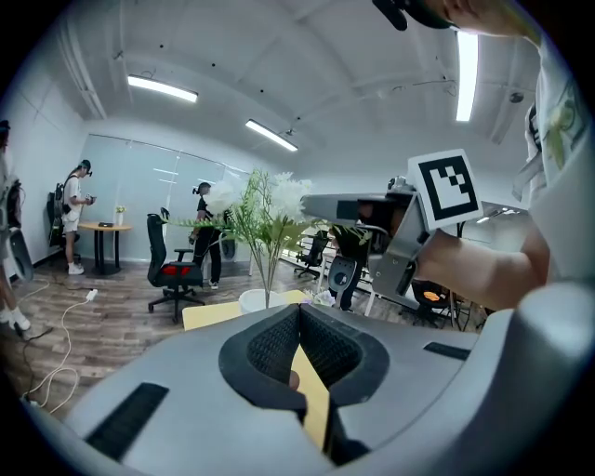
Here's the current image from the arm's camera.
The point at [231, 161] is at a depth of 3.39 metres.
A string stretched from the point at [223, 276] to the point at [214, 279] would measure 0.51 metres.
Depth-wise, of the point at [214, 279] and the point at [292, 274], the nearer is the point at [214, 279].
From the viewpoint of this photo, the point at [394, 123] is 2.56 metres away.
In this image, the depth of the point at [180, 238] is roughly 2.75 metres.
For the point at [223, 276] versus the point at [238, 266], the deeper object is the point at [238, 266].
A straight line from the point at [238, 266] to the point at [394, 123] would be 5.48 metres long.
